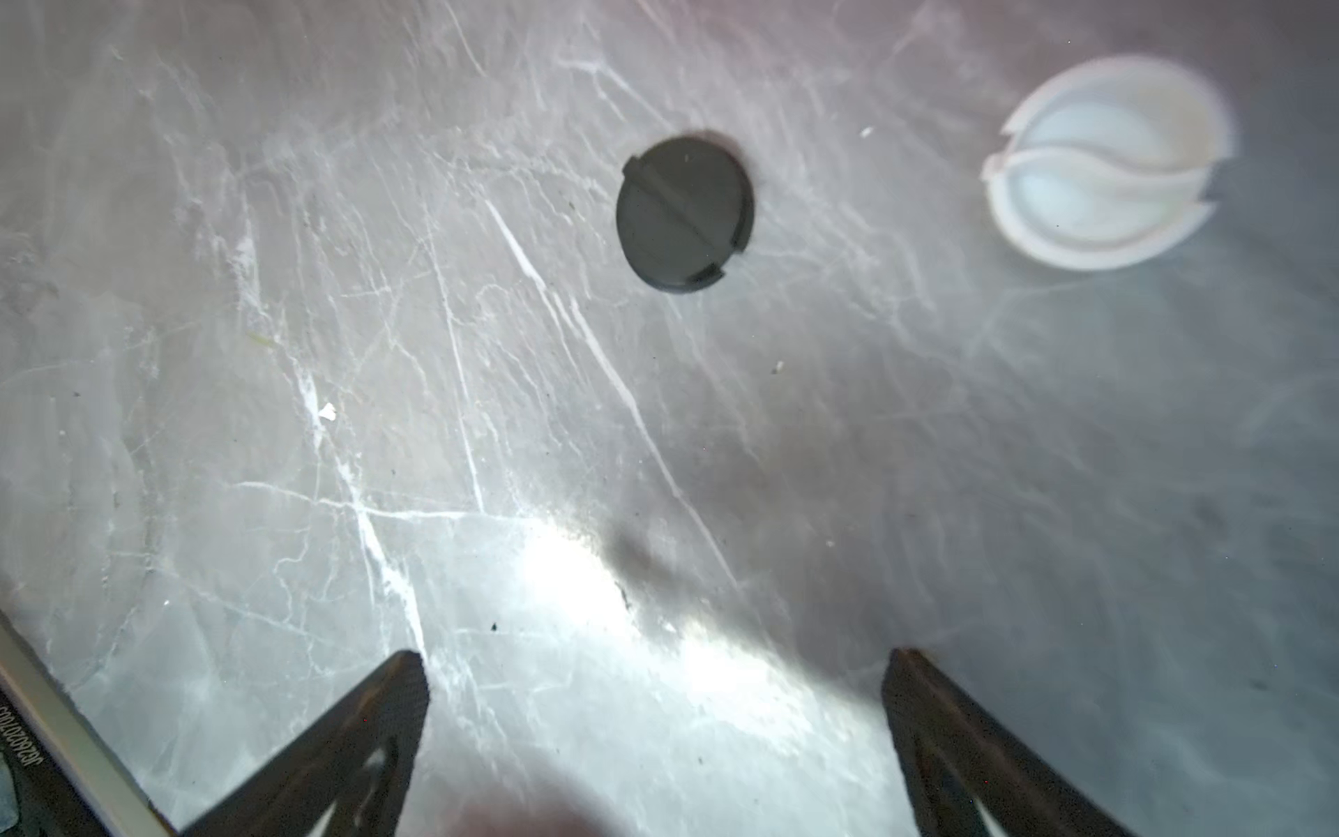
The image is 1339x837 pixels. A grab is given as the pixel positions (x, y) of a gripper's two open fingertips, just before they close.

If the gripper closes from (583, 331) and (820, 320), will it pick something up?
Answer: No

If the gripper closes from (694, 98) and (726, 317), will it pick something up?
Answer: Yes

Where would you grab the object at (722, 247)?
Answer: [[577, 239], [812, 188]]

